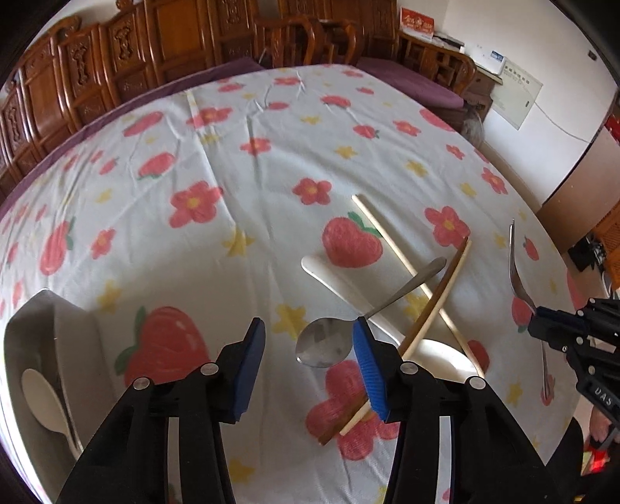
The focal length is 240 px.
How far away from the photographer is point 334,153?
0.785 feet

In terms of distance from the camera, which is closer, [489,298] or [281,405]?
[281,405]

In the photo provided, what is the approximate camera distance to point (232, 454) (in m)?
0.108

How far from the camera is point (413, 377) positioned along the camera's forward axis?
0.230 ft

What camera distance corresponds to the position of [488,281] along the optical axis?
179mm

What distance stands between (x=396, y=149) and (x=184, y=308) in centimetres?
28.2

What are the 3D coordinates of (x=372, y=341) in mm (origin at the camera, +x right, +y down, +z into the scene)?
(27, 33, 95)

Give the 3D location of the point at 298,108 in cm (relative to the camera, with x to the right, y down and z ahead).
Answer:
(-1.6, -22.3, 29.0)

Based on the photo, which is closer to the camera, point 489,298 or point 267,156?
point 489,298

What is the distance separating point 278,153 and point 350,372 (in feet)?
0.714

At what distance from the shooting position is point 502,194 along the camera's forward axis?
0.247 meters

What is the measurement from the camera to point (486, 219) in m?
0.217

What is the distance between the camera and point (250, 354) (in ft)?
0.296

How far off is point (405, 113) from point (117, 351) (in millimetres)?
482

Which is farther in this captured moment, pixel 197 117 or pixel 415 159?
pixel 197 117

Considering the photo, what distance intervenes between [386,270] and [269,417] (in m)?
0.133

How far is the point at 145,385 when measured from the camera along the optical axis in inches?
2.44
